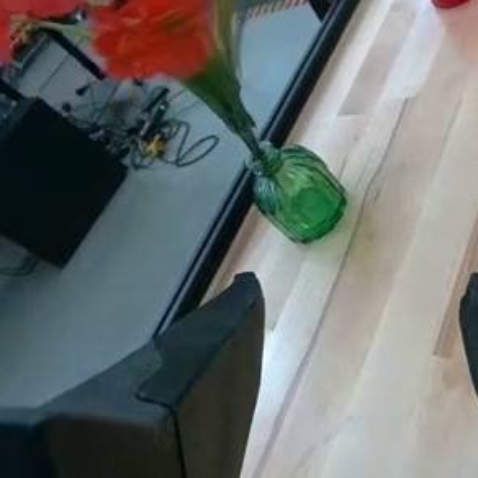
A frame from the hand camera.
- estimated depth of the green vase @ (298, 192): 41.2 cm
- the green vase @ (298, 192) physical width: 8.4 cm
